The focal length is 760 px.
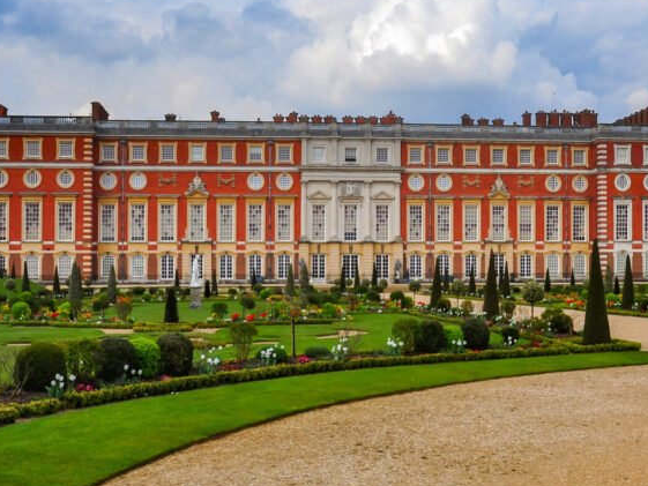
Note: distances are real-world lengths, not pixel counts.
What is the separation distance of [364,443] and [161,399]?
12.2 ft

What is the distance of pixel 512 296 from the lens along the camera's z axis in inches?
1333

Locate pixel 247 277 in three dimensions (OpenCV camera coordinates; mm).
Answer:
(-4660, 2166, 48187)

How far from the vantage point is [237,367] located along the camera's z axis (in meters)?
13.2

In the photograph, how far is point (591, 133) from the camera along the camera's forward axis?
4701cm

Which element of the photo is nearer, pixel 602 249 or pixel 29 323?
pixel 29 323

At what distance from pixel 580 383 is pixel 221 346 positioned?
6.91 metres

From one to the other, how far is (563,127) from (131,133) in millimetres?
27422

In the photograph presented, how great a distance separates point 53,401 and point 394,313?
58.8 ft

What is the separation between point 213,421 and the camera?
30.4 feet

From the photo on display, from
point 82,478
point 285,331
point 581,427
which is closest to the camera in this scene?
point 82,478

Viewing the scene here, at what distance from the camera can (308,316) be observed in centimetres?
2424

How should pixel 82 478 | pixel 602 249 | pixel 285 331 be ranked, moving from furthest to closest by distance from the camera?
1. pixel 602 249
2. pixel 285 331
3. pixel 82 478

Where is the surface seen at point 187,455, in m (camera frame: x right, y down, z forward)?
(-1.37, 2.17, 7.94)

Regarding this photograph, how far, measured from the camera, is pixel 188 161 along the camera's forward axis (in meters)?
48.7

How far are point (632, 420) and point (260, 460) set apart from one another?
4.52 meters

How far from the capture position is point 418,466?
7159mm

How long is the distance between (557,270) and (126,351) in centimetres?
4008

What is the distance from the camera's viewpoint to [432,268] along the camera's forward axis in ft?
158

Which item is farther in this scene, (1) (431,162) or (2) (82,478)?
(1) (431,162)

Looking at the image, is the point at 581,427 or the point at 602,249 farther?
the point at 602,249

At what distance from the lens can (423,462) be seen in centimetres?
732

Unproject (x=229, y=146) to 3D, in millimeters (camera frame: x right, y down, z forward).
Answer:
(-5812, -6052, 48641)
